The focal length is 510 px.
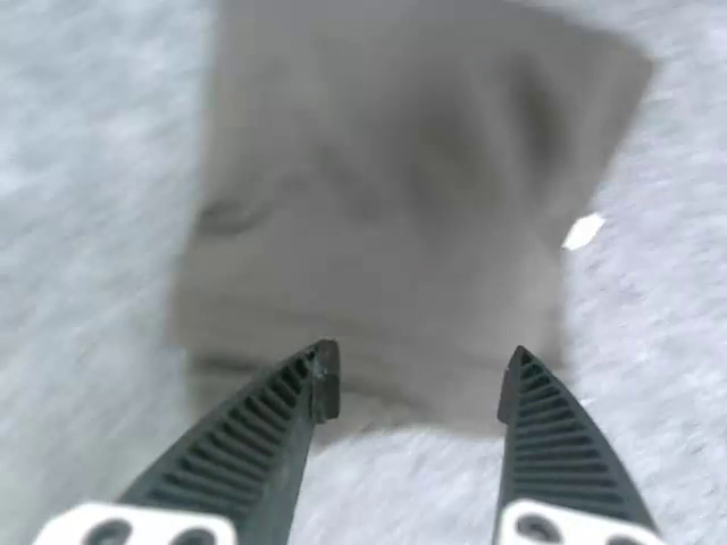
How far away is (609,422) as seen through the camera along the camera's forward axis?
0.810ft

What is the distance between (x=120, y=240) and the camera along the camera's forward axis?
194 millimetres

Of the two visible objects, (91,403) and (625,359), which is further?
(625,359)

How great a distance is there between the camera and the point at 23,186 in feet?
0.606

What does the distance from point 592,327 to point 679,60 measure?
0.118 m

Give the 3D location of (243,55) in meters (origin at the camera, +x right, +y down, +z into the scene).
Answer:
(-0.048, -0.079, 0.187)

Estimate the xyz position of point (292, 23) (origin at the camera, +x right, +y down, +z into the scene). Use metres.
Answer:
(-0.030, -0.091, 0.188)

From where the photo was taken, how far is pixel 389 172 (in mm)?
204

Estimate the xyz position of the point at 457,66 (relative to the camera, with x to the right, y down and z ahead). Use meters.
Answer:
(0.032, -0.080, 0.200)

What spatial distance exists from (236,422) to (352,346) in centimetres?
12.1

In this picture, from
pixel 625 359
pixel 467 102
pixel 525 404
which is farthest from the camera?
pixel 625 359

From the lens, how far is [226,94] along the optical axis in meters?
0.189

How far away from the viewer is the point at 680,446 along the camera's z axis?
0.839 ft

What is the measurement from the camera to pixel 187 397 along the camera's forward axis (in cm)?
21.2

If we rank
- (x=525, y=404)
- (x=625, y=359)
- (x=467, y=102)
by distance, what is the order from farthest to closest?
(x=625, y=359) > (x=467, y=102) > (x=525, y=404)

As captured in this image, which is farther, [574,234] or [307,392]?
[574,234]

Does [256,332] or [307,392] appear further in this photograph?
[256,332]

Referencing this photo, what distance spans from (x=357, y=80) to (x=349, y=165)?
1.25 inches

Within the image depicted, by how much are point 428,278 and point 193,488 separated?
0.484 feet

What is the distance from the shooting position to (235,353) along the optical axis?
0.211 meters

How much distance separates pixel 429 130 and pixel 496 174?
0.110 feet

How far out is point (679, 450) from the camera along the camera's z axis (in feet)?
0.841

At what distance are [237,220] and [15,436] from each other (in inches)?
4.92
